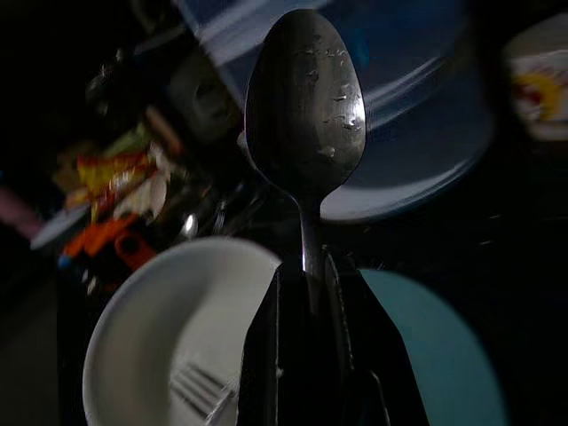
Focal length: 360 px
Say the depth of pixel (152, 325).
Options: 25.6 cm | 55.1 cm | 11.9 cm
25.6 cm
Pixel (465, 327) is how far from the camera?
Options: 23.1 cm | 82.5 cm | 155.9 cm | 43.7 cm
23.1 cm
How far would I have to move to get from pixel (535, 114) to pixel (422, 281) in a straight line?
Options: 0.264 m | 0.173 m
0.173 m
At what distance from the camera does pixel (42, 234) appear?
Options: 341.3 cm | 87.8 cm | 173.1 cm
87.8 cm
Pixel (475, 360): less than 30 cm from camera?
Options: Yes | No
Yes
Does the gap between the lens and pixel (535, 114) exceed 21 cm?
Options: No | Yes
Yes
